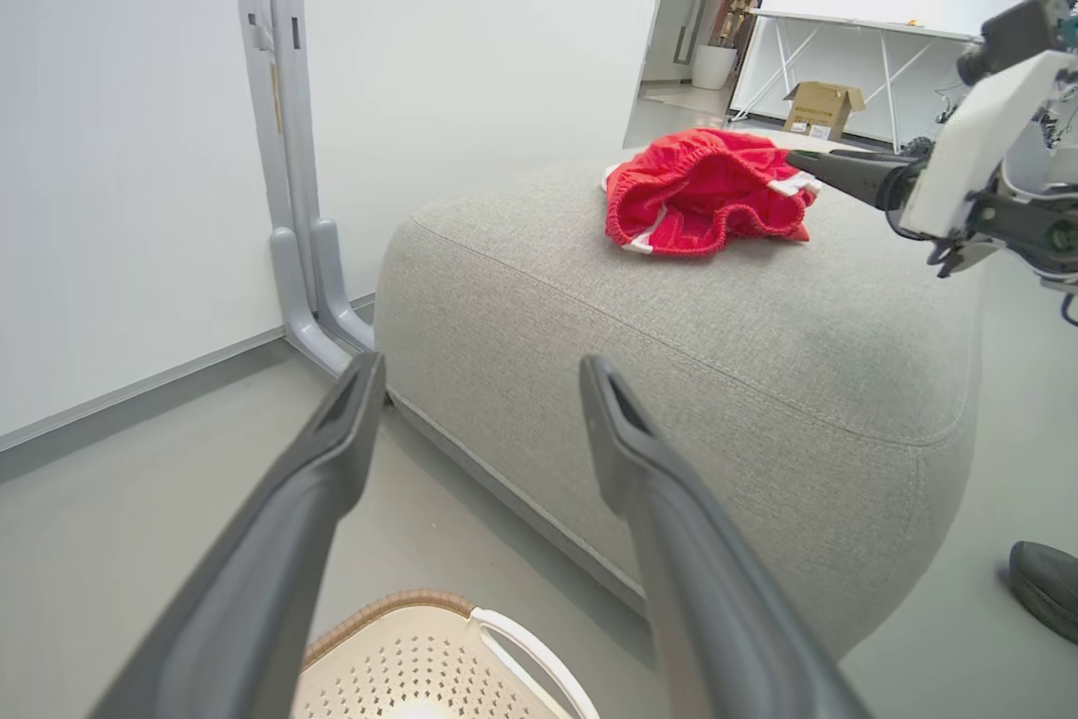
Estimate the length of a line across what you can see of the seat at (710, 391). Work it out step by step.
Physical size ≈ 52.5 cm
Opposite edges: (377, 302), (971, 462)
Size in the image = √((971 - 377)² + (462 - 302)²) = 615 px
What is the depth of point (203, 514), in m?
0.571
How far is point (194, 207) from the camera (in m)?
0.601
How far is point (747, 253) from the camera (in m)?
0.428
